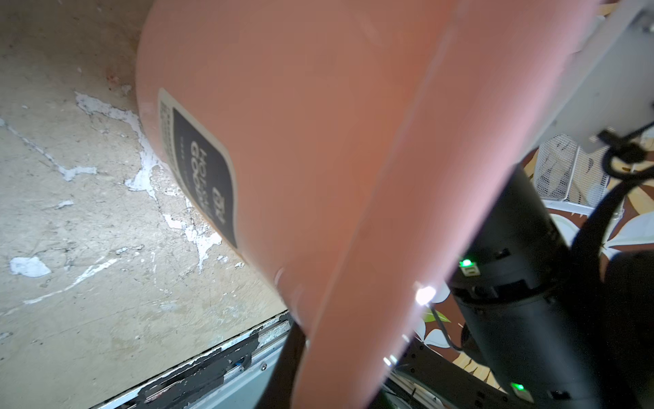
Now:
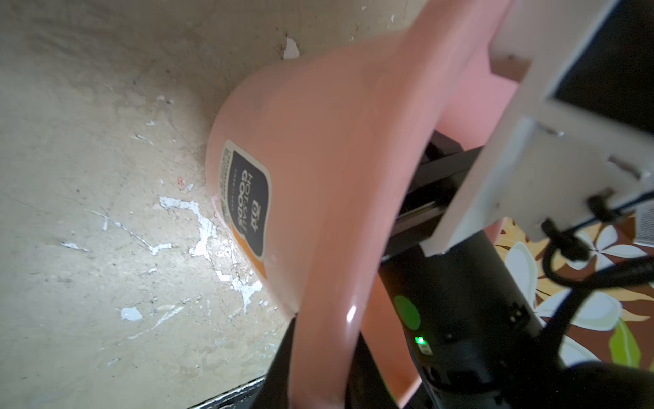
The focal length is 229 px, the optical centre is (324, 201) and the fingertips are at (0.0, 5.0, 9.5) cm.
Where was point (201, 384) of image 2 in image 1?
[142, 359]
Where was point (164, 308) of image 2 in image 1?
[86, 260]
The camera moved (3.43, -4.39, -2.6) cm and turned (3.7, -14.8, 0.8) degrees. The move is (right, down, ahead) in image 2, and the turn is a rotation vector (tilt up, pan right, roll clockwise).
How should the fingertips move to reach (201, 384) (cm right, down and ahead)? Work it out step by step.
Match in image 1: (142, 359)
Lens distortion: small, but non-square pixels can throw off triangulation
Estimated depth: about 26.1 cm
Right of the camera: about -14.1 cm
Down from the camera: about 19.6 cm
From the fingertips = (right, down, depth) - fingertips = (-14.1, 19.6, 26.1) - (0.0, 5.0, 9.5) = (-14.1, 14.6, 16.6) cm
Would the fingertips close on that exact spot? no
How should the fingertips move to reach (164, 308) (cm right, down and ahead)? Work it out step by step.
Match in image 1: (86, 260)
Lens distortion: small, but non-square pixels can throw off triangulation
Estimated depth: about 21.8 cm
Right of the camera: about -15.3 cm
Down from the camera: about 9.6 cm
From the fingertips = (right, down, depth) - fingertips = (-15.3, 9.6, 21.8) - (0.0, 5.0, 9.5) = (-15.3, 4.6, 12.3) cm
Would the fingertips close on that exact spot? no
